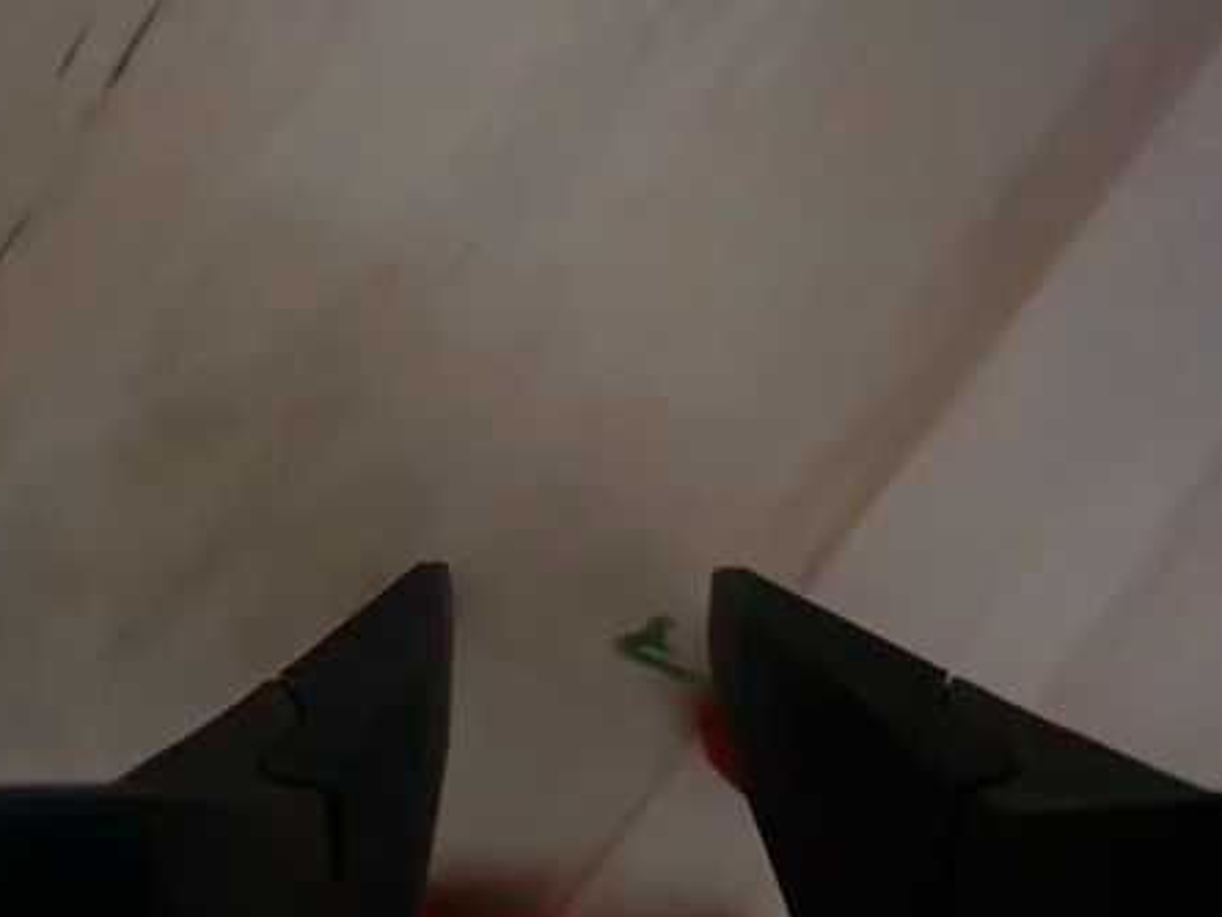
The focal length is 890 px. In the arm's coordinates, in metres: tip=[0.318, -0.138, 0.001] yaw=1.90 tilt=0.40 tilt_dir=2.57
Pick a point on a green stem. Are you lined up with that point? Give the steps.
Green stem: pixel (656, 648)
Spot straight below the gripper: (555, 598)
Offset right in the picture: about 0.015 m
Offset up in the picture: about -0.008 m
Picture right, in the arm's axes = (cos(yaw), sin(yaw)) = (cos(1.90), sin(1.90)) = (-0.323, 0.946)
Picture up, in the arm's axes = (-sin(yaw), cos(yaw)) = (-0.946, -0.323)
Move = offset right * picture right + offset up * picture up = 0.015 * (-0.323, 0.946) + (-0.008) * (-0.946, -0.323) = (0.003, 0.017) m
Target = tip + move = (0.318, -0.138) + (0.003, 0.017) = (0.321, -0.121) m
Distance to move = sqrt(0.003^2 + 0.017^2) = 0.017 m
Lined up (within 0.02 m)? 0.017 < 0.02, so yes
